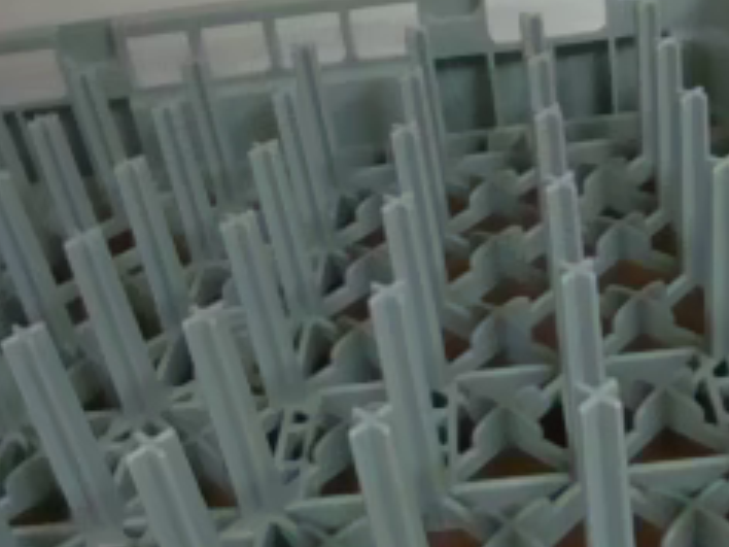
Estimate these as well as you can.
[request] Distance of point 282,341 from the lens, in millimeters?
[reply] 363
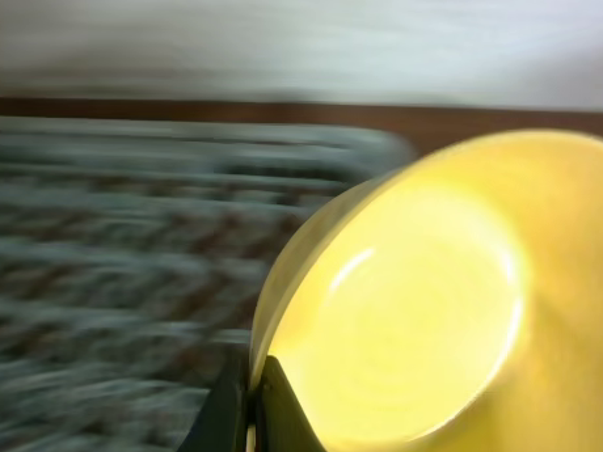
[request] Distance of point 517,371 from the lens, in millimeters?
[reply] 160
